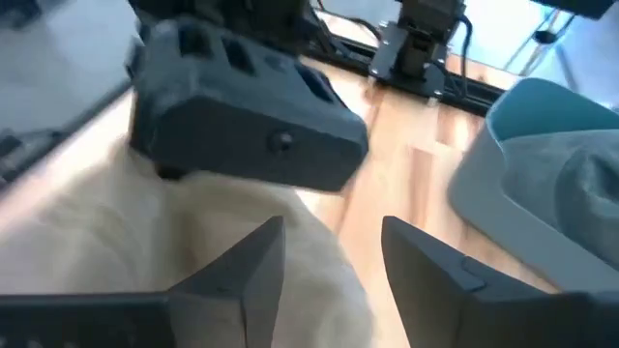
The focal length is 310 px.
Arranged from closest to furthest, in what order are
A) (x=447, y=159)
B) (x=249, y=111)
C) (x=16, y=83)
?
(x=249, y=111)
(x=447, y=159)
(x=16, y=83)

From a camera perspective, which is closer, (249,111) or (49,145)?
(249,111)

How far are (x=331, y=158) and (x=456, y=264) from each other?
39 millimetres

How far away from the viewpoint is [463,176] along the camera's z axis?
0.355 meters

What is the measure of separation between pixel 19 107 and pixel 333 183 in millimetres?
1832

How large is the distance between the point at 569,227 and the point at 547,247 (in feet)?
0.099

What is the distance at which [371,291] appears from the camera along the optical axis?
310mm

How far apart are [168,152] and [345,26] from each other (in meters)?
0.653

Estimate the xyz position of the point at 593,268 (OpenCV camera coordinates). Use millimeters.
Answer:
(266, 86, 289)

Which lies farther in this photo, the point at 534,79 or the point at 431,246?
the point at 534,79

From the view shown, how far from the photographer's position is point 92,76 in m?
1.561

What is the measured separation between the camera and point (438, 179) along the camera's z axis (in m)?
0.417

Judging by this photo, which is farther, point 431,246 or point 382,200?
point 382,200

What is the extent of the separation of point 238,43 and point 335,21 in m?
0.636

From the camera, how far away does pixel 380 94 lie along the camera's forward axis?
0.516m

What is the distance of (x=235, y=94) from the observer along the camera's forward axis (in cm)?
6.3

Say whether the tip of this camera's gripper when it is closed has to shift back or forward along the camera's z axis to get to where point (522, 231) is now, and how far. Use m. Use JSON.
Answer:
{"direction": "forward", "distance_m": 0.212}

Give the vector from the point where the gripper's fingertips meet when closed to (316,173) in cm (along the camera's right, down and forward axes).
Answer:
(-0.8, -1.9, -2.6)

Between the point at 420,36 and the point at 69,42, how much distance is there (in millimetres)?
2004

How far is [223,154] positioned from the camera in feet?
0.230

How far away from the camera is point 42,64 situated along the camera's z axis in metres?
1.566

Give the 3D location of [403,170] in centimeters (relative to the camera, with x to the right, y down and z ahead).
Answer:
(12.8, -0.7, 41.7)

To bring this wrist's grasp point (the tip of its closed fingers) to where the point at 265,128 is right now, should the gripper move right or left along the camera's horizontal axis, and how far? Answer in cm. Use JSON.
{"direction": "left", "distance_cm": 2.0}

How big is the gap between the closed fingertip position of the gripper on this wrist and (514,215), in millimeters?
288

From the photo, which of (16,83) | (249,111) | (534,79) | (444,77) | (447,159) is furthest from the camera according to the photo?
(16,83)

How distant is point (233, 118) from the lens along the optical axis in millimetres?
65

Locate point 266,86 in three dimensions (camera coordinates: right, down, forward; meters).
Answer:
(-0.009, -0.020, 0.070)
